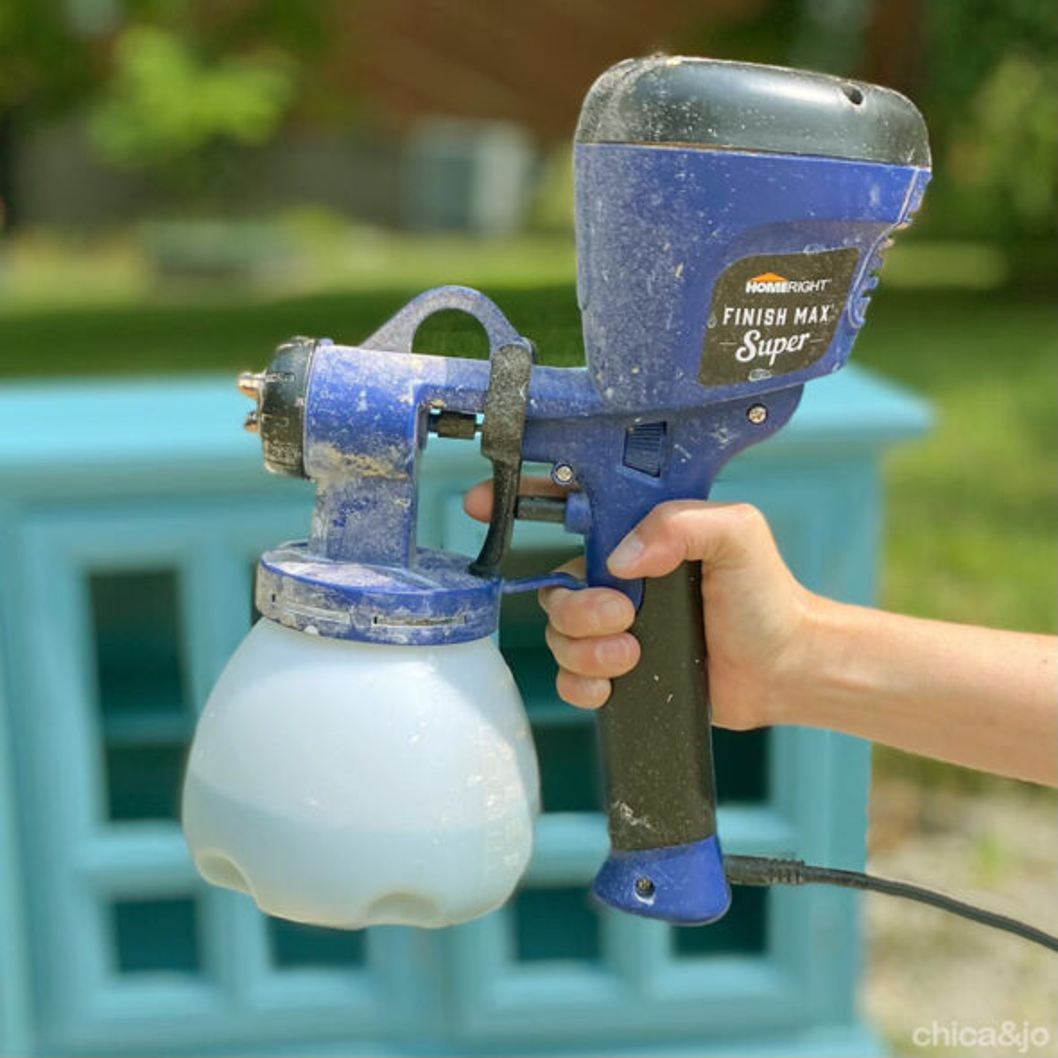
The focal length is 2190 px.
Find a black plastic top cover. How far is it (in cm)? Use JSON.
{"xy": [752, 110], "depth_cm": 74.7}
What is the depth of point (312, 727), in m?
0.793
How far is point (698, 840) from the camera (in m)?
0.862
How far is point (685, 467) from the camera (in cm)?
82.5
